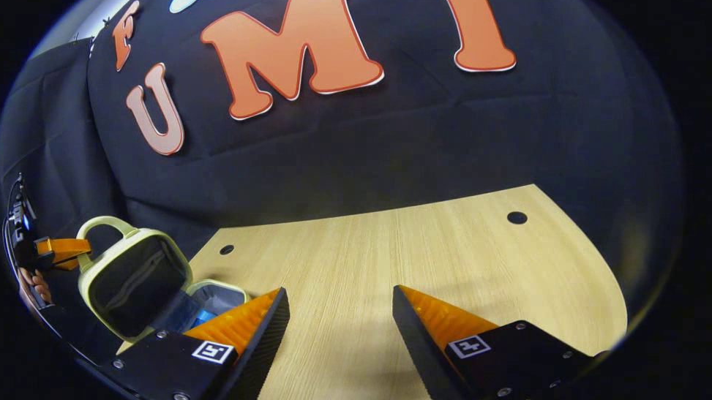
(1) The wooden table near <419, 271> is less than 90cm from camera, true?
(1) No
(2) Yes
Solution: (2) Yes
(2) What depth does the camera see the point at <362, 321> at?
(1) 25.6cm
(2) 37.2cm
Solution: (2) 37.2cm
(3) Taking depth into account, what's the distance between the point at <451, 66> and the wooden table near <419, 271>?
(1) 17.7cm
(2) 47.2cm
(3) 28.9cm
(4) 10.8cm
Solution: (2) 47.2cm
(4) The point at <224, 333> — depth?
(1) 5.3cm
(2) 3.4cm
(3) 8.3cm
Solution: (3) 8.3cm
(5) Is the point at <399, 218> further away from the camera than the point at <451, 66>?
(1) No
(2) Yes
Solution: (2) Yes
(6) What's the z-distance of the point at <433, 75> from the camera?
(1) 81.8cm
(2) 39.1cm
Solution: (2) 39.1cm
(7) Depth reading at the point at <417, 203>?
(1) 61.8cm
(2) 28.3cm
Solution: (1) 61.8cm
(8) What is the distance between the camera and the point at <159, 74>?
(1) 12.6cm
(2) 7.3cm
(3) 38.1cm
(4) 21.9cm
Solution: (3) 38.1cm
